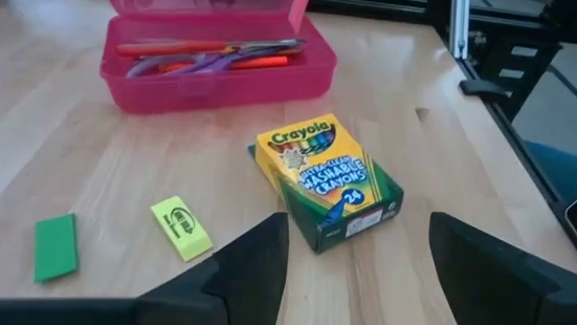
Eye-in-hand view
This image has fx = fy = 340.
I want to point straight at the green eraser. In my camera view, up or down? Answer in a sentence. Pointing the TCP at the green eraser means moving it in the image down.
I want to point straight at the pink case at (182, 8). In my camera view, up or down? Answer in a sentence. Pointing the TCP at the pink case means moving it in the image up.
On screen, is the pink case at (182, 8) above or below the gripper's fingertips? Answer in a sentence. In the frame, the pink case at (182, 8) is above the gripper's fingertips.
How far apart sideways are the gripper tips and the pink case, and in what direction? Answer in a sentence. Measured left/right from the fingertips, the pink case sits 18.5 cm to the left.
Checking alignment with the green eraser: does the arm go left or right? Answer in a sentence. Relative to my fingers, the green eraser is on my left.
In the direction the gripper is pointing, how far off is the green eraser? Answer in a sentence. Along where the gripper points, the separation between its tips and the green eraser is 6.7 cm.
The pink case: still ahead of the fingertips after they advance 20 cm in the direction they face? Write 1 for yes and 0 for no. 1
